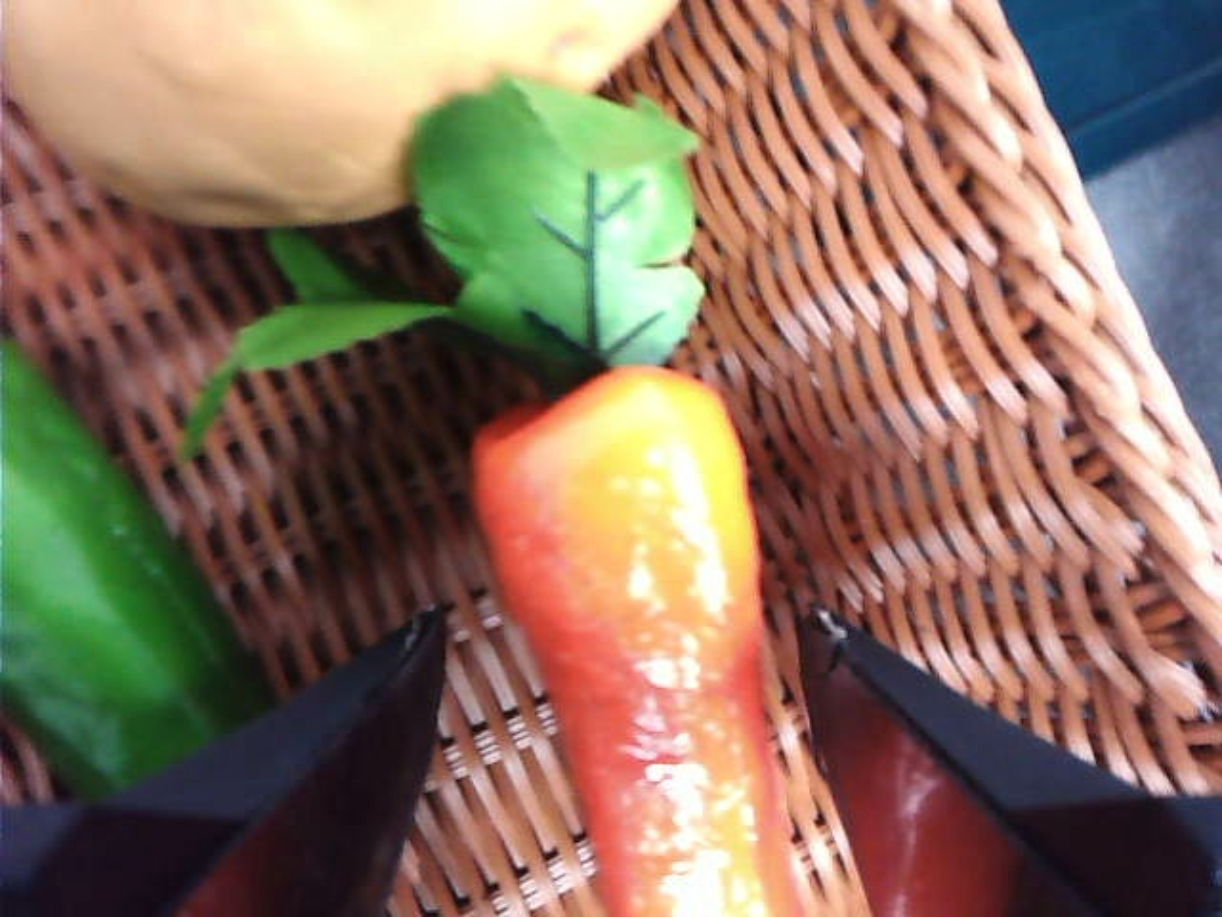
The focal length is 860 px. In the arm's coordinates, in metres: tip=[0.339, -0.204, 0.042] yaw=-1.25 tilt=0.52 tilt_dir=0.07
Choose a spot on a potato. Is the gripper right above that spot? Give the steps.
Potato: pixel (222, 113)
Where the gripper would land: (624, 635)
Offset right in the picture: about -0.054 m
Offset up in the picture: about 0.068 m
Picture right, in the arm's axes = (cos(yaw), sin(yaw)) = (cos(-1.25), sin(-1.25)) = (0.315, -0.949)
Picture up, in the arm's axes = (-sin(yaw), cos(yaw)) = (0.949, 0.315)
Move = offset right * picture right + offset up * picture up = -0.054 * (0.315, -0.949) + 0.068 * (0.949, 0.315) = (0.048, 0.073) m
New position = tip + move = (0.339, -0.204) + (0.048, 0.073) = (0.387, -0.131) m
Length of the move = sqrt(0.048^2 + 0.073^2) = 0.087 m
Lined up (within 0.02 m)? 0.087 >= 0.02, so no
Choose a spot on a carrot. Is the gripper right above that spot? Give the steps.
Carrot: pixel (613, 507)
Where the gripper would land: (624, 635)
Offset right in the picture: about -0.003 m
Offset up in the picture: about 0.018 m
Picture right, in the arm's axes = (cos(yaw), sin(yaw)) = (cos(-1.25), sin(-1.25)) = (0.315, -0.949)
Picture up, in the arm's axes = (-sin(yaw), cos(yaw)) = (0.949, 0.315)
Move = offset right * picture right + offset up * picture up = -0.003 * (0.315, -0.949) + 0.018 * (0.949, 0.315) = (0.016, 0.009) m
New position = tip + move = (0.339, -0.204) + (0.016, 0.009) = (0.355, -0.195) m
Length of the move = sqrt(0.016^2 + 0.009^2) = 0.018 m
Lined up (within 0.02 m)? 0.018 < 0.02, so yes
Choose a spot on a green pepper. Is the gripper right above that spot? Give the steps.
Green pepper: pixel (125, 667)
Where the gripper would land: (624, 635)
Offset right in the picture: about -0.067 m
Offset up in the picture: about -0.003 m
Picture right, in the arm's axes = (cos(yaw), sin(yaw)) = (cos(-1.25), sin(-1.25)) = (0.315, -0.949)
Picture up, in the arm's axes = (-sin(yaw), cos(yaw)) = (0.949, 0.315)
Move = offset right * picture right + offset up * picture up = -0.067 * (0.315, -0.949) + (-0.003) * (0.949, 0.315) = (-0.024, 0.063) m
New position = tip + move = (0.339, -0.204) + (-0.024, 0.063) = (0.315, -0.141) m
Length of the move = sqrt((-0.024)^2 + 0.063^2) = 0.067 m
Lined up (within 0.02 m)? 0.067 >= 0.02, so no
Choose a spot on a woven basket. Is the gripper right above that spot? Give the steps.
Woven basket: pixel (986, 482)
Where the gripper would land: (624, 635)
Offset right in the picture: about 0.056 m
Offset up in the picture: about 0.023 m
Picture right, in the arm's axes = (cos(yaw), sin(yaw)) = (cos(-1.25), sin(-1.25)) = (0.315, -0.949)
Picture up, in the arm's axes = (-sin(yaw), cos(yaw)) = (0.949, 0.315)
Move = offset right * picture right + offset up * picture up = 0.056 * (0.315, -0.949) + 0.023 * (0.949, 0.315) = (0.039, -0.046) m
New position = tip + move = (0.339, -0.204) + (0.039, -0.046) = (0.378, -0.250) m
Length of the move = sqrt(0.039^2 + (-0.046)^2) = 0.060 m
Lined up (within 0.02 m)? 0.060 >= 0.02, so no
